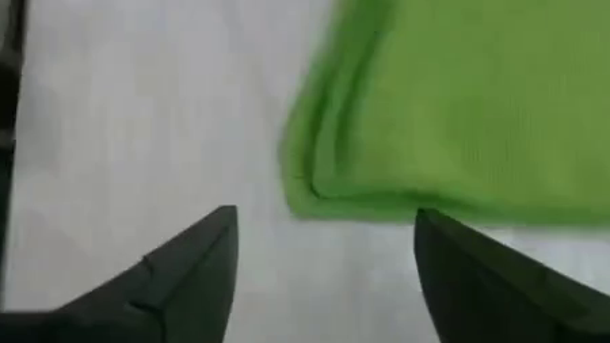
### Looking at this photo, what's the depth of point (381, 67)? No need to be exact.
About 19 centimeters from the camera.

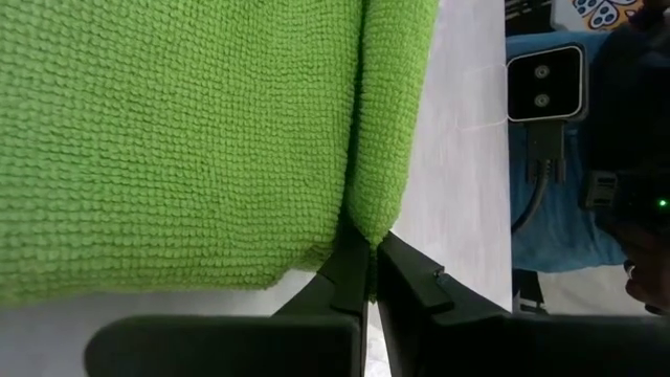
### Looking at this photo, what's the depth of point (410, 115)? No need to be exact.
About 10 centimeters from the camera.

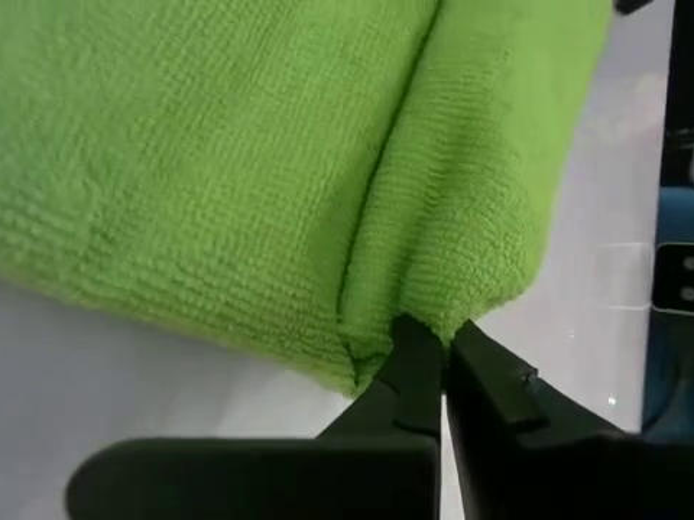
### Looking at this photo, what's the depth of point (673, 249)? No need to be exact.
About 26 centimeters from the camera.

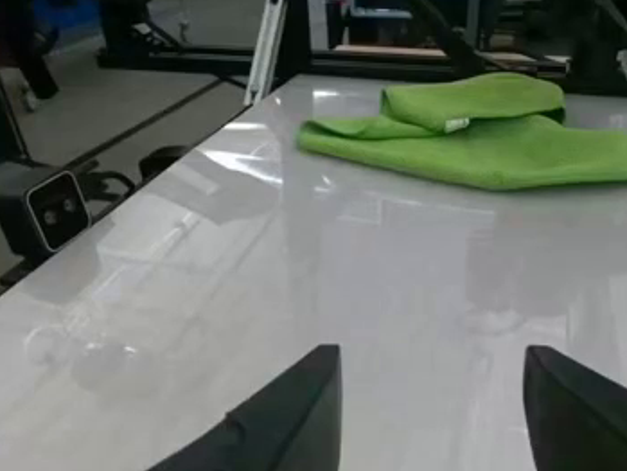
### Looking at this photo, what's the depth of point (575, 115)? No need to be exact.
About 58 centimeters from the camera.

